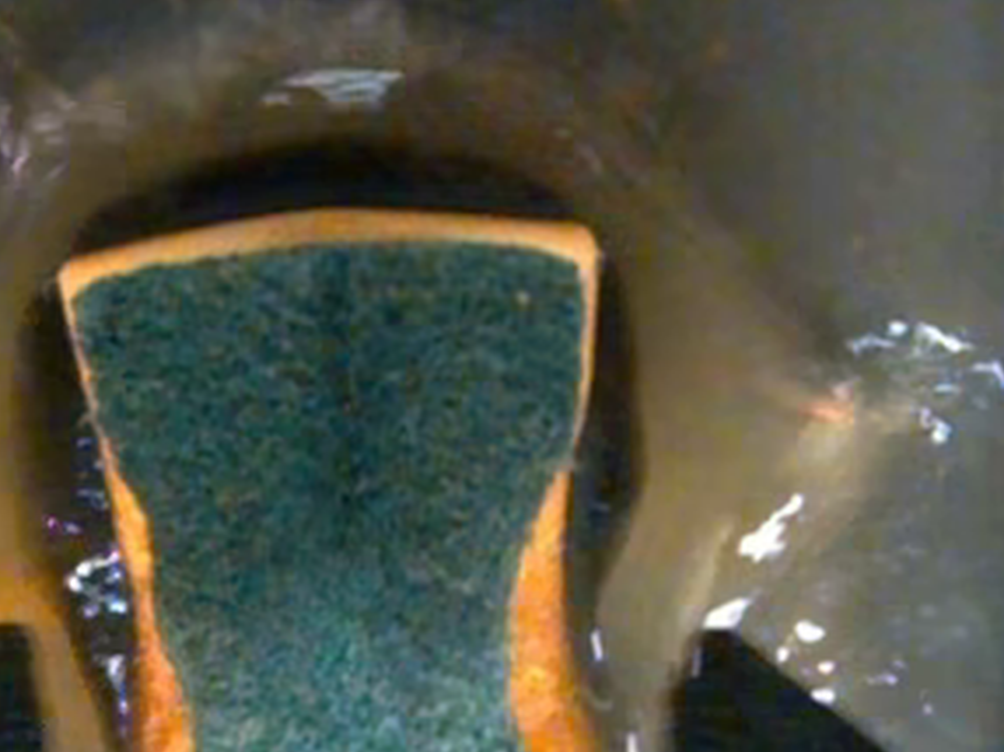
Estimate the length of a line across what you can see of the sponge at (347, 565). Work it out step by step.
Real span ≈ 4.1 cm
Endpoints: (130, 576), (559, 556)
Span in the image = √((559 − 130)² + (576 − 556)²) = 429 px
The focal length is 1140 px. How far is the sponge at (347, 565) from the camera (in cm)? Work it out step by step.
Depth = focal length × real span / span in the image = 1140 × 4.1 / 429 = 10.9 cm
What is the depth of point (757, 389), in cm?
13.4
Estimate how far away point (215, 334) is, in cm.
10.4
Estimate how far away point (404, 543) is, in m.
0.10
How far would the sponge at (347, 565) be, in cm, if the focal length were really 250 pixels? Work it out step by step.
Depth = focal length × real span / span in the image = 250 × 4.1 / 429 = 2.4 cm
